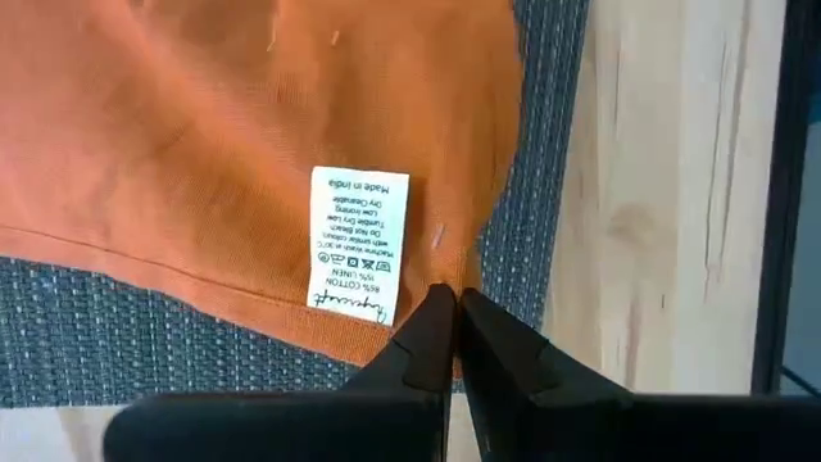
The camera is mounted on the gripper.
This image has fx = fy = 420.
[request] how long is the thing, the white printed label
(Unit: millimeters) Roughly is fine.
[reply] 57
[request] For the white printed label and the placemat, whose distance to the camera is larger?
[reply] placemat
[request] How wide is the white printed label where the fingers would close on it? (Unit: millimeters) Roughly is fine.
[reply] 35
